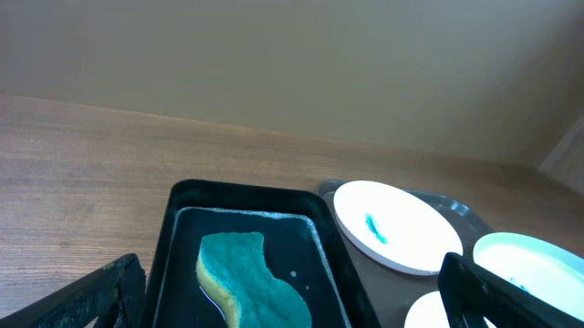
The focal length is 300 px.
Is the black tray located at (193,192) neither right of the centre nor in the exact middle of the photo?
yes
Which side edge of the image, right or left, would the plate located at (392,226) reach first if pushed sideways along the shortest route out?
right
Should a centred tool travel towards or away from the left side of the frame to grab the plate located at (392,226)?
away from
